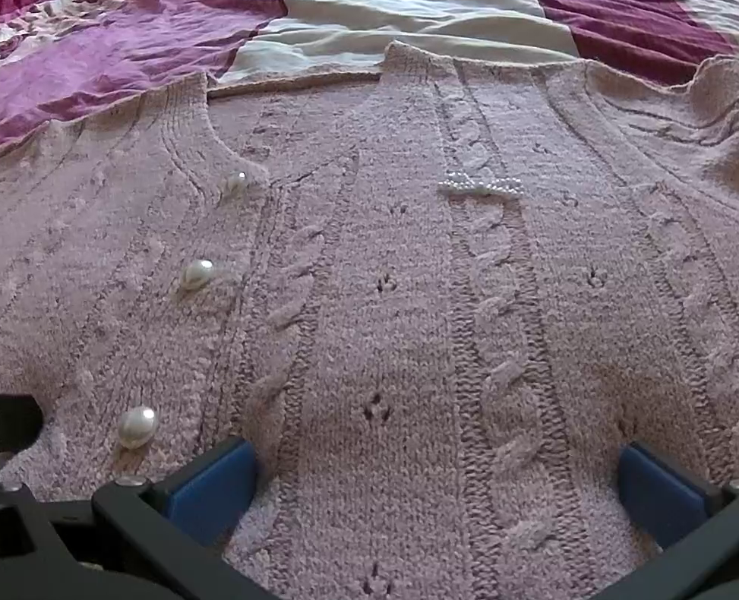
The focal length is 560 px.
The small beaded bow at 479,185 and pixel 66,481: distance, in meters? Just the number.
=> 0.187
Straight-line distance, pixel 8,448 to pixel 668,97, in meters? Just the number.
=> 0.371
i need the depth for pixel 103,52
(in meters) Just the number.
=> 0.564
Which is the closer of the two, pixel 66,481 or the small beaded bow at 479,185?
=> pixel 66,481
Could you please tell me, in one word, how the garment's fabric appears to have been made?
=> Knitted
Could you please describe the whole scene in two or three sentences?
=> A pale pink garment with twisted cable patterns and small openwork motifs is spread out, with pearl-like buttons on the left and a small white beaded decoration near the top. Behind it lies wrinkled fabric in purple, magenta and whitish tones. Two dark gripper fingers with blue pads reach in from the bottom of the view.
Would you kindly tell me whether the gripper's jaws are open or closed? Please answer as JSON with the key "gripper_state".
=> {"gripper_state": "open"}
